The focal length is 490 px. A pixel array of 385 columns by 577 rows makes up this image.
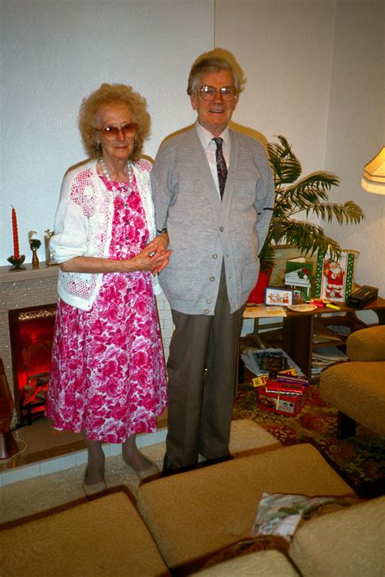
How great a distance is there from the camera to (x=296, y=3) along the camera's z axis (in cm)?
343

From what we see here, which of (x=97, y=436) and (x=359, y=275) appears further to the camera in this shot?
(x=359, y=275)

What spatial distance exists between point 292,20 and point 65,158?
2158mm

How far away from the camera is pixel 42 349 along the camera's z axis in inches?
96.3

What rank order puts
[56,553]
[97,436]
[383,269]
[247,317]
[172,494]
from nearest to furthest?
[56,553]
[172,494]
[97,436]
[247,317]
[383,269]

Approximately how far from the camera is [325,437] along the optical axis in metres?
2.51

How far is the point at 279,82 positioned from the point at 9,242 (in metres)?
2.32

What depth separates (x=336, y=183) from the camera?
3.32 m

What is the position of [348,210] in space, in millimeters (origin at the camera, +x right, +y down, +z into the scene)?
(1023, -516, 3213)

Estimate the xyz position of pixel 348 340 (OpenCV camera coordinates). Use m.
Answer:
(0.81, 0.27, 2.54)

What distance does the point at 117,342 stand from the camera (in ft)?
6.14

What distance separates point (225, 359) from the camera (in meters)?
2.06

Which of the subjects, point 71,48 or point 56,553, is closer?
point 56,553

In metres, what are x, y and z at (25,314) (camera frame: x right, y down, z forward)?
(-0.80, 0.13, 2.33)

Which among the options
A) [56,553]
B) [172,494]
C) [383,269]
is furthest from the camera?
[383,269]

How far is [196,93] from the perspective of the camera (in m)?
1.83

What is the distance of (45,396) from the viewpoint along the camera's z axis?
2.42m

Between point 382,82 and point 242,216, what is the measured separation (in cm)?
199

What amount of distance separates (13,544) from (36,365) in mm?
1270

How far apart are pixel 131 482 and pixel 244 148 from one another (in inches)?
59.0

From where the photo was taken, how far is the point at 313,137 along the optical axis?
3.76m

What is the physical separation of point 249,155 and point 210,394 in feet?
3.38
